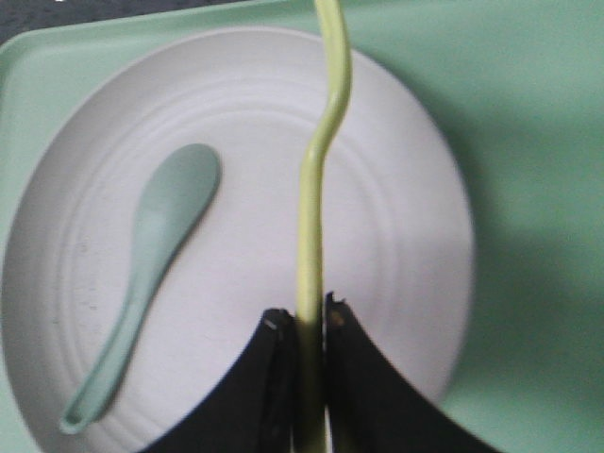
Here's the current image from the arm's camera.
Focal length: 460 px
Query: What's the camera depth reading for point x=127, y=196?
Result: 0.247 metres
Query: Relative to the camera, is point x=170, y=299 farther off than point x=422, y=168? Reply YES or NO.
Result: YES
Query: what depth is point x=424, y=240 at
Result: 0.203 metres
Query: At what distance from the camera does point x=305, y=158 appear?
Result: 0.117 metres
Query: Distance of point x=563, y=301 from the lens?
Result: 0.193 metres
Query: Depth estimate for point x=355, y=223, please.
Result: 0.218 metres
Query: Estimate how far point x=424, y=240 lies from point x=563, y=301 in the physical scene.
Result: 0.060 metres
